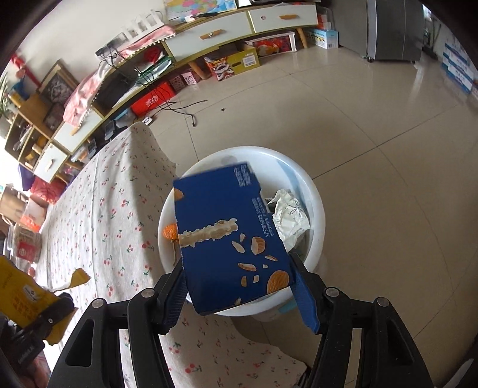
the blue carton located at (236, 261) span across: 6 cm
camera depth of the blue carton located at (236, 261): 10 cm
camera range to the white bin: 22 cm
